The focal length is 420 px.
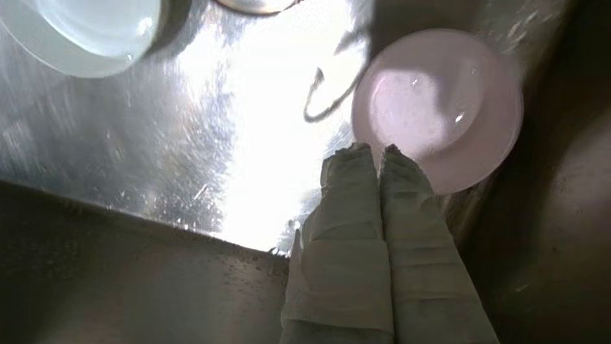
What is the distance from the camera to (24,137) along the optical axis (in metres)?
0.385

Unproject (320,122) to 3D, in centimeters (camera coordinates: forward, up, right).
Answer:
(35.5, 4.2, 1.3)

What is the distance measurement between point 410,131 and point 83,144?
0.287 metres

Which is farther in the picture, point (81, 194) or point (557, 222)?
point (81, 194)

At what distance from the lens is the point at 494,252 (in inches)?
12.45

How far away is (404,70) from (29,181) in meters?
0.353

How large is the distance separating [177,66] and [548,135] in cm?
29.4

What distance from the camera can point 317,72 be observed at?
34.1cm

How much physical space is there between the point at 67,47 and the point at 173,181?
0.133m

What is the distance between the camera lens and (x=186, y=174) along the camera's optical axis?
1.261ft

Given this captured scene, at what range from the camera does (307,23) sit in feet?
1.079

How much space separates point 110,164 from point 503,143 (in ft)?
1.101

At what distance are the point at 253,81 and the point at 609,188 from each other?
0.866ft

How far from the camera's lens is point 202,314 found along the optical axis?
0.326 m

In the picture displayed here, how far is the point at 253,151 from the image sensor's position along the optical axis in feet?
1.216

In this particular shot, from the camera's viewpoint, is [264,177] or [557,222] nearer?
[557,222]

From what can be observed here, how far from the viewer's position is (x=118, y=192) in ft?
1.295

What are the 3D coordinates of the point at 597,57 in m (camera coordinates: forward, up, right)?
(0.256, 0.074, 0.189)

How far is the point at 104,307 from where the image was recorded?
1.028 feet

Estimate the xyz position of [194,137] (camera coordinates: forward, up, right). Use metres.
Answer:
(0.372, 0.030, -0.097)
